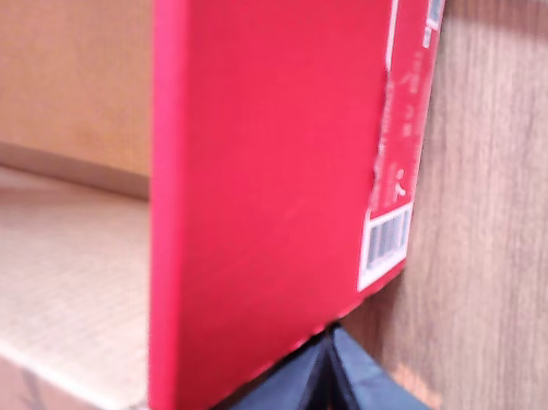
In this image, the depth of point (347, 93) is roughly 11 cm.
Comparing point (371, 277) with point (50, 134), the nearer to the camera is point (371, 277).
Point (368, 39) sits 11 cm from the camera.
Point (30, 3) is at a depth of 27 cm.
